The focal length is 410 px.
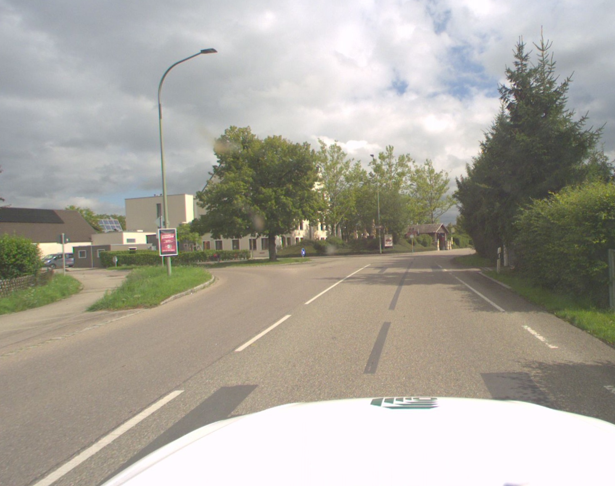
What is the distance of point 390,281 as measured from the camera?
14826mm

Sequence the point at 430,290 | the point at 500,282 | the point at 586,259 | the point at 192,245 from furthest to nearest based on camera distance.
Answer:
the point at 192,245
the point at 500,282
the point at 430,290
the point at 586,259

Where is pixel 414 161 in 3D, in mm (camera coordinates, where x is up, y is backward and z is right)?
(11001, -53848, 14777)

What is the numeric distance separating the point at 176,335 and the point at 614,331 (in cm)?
727

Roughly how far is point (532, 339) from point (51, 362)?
22.4 feet

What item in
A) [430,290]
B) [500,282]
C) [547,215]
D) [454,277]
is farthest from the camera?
[454,277]

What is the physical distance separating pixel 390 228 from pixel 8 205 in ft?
122

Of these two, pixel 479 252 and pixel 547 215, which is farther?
pixel 479 252

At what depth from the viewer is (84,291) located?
2087cm

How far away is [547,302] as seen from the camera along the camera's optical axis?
834 centimetres

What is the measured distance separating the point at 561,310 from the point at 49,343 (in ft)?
30.1

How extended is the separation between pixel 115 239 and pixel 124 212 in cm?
1126

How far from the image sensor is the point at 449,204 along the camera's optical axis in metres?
63.3

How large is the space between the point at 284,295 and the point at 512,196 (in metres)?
9.45

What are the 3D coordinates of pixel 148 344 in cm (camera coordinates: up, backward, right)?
(-158, -716, -239)

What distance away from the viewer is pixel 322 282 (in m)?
15.8

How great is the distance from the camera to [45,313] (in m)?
13.0

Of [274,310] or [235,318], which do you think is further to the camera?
[274,310]

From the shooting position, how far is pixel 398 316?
26.1 feet

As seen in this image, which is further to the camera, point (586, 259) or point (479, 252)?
point (479, 252)

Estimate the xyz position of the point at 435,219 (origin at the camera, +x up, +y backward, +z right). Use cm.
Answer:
(394, -6655, 2204)

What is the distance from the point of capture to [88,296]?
18.2 m

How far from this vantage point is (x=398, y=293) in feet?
37.2
